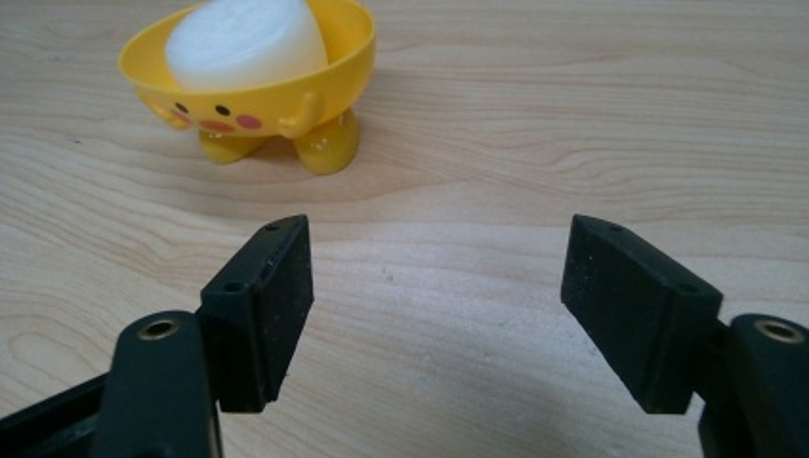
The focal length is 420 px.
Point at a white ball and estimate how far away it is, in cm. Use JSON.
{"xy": [245, 42], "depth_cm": 16.1}
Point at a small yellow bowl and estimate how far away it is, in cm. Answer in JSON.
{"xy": [296, 109], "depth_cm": 16.3}
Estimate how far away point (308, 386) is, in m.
0.144
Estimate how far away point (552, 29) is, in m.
0.232
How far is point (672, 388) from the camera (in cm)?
7.3
